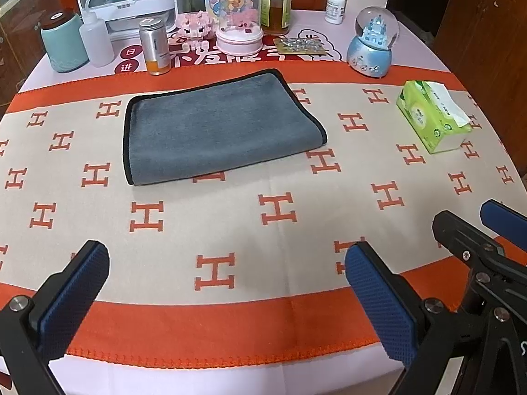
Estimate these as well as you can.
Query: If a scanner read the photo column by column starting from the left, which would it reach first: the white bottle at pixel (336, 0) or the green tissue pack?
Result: The white bottle
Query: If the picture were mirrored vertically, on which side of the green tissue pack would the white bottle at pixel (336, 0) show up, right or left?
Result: Left
